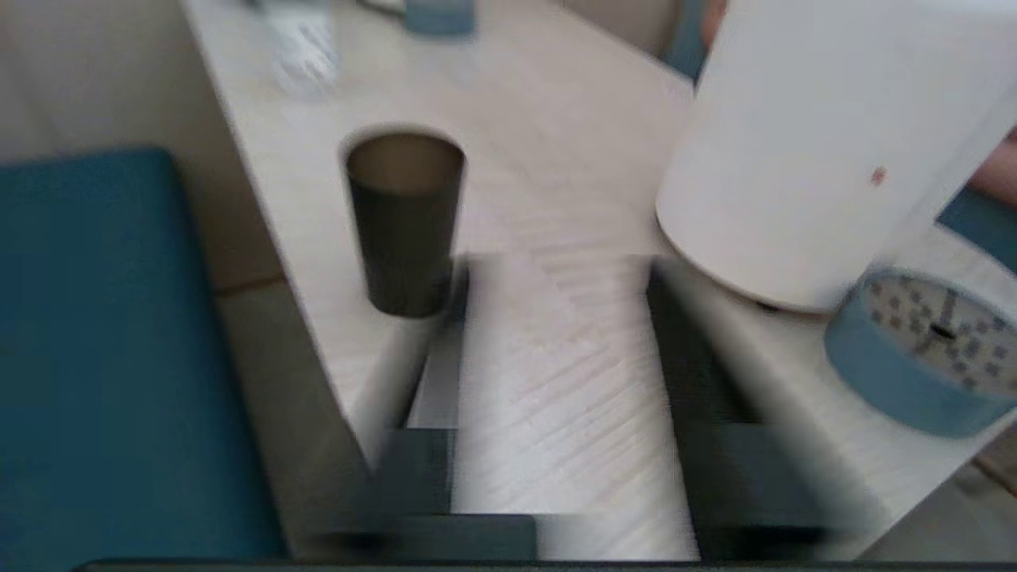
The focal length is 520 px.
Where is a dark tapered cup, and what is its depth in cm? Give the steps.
Pixel: (404, 164)
Endpoints: (386, 312), (408, 130)
Apparent size = sqrt((408 - 386)^2 + (312 - 130)^2) = 183 px
Actual size: about 12.5 cm
Distance from the camera = focal length * actual size / apparent size = 520 * 12.5 / 183 = 35.5 cm
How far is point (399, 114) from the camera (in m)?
0.605
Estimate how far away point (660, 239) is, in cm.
48.3
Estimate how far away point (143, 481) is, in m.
0.541
